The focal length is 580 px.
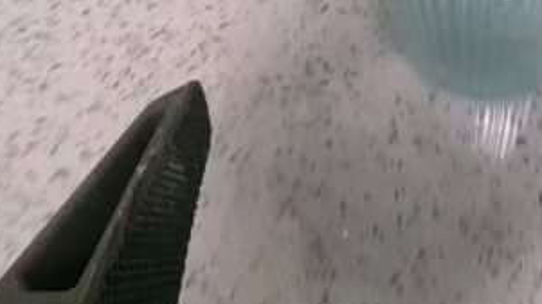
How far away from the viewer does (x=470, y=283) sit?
19.7 centimetres

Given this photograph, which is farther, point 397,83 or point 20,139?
point 20,139

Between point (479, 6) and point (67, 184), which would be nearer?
point (479, 6)

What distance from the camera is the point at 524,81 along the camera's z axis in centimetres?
18.3

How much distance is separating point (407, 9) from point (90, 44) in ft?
0.543

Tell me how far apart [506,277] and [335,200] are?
0.222ft

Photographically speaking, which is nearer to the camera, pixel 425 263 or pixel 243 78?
pixel 425 263

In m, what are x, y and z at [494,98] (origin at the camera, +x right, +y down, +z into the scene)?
(0.082, -0.020, 0.203)

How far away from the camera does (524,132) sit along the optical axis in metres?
0.203

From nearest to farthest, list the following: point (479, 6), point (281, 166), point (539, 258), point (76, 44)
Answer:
point (479, 6) < point (539, 258) < point (281, 166) < point (76, 44)

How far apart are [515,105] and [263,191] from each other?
0.102m

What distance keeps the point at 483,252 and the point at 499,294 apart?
0.015 metres

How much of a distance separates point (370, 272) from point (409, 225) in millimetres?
22

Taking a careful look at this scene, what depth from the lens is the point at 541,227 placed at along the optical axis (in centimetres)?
19.4

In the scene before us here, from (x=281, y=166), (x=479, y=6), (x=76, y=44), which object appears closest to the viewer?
(x=479, y=6)

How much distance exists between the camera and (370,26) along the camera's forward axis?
0.233m

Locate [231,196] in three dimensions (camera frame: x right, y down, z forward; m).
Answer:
(-0.014, 0.017, 0.232)

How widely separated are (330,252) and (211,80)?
0.088 meters

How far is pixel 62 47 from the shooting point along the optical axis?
0.901ft

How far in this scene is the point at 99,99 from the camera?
26.2cm

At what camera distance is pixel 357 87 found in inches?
8.97

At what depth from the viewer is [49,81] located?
27.2 centimetres

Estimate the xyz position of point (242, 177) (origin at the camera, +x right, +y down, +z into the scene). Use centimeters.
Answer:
(-1.0, 1.0, 23.3)
